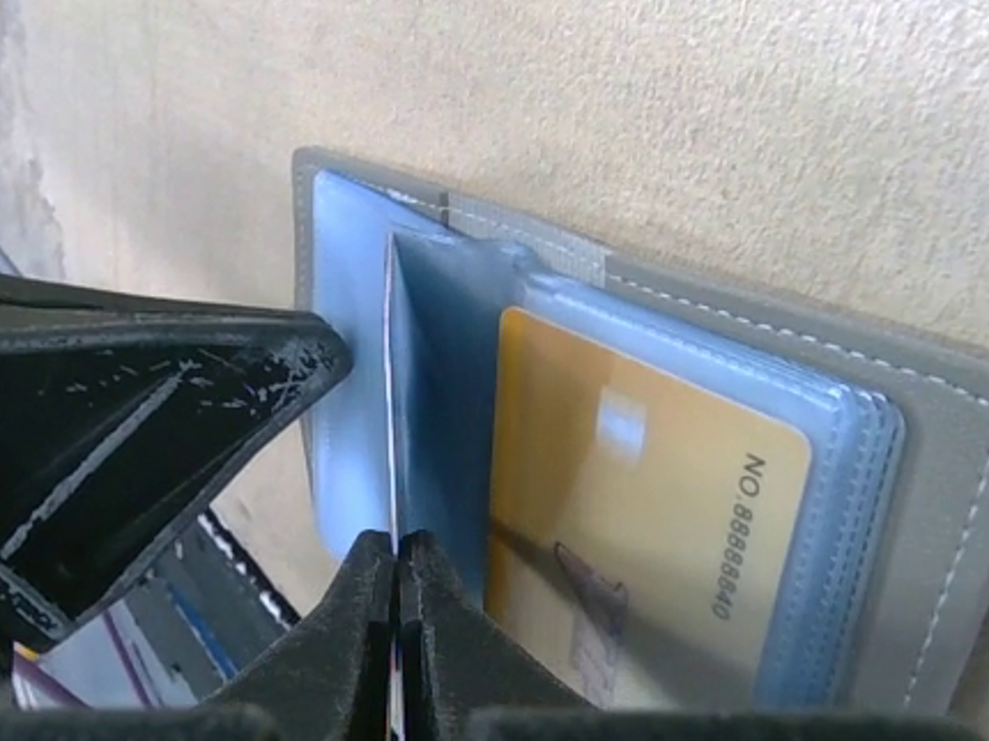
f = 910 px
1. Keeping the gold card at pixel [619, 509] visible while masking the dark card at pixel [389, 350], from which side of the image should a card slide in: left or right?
left
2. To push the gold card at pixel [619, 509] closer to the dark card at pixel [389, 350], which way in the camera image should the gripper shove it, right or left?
left
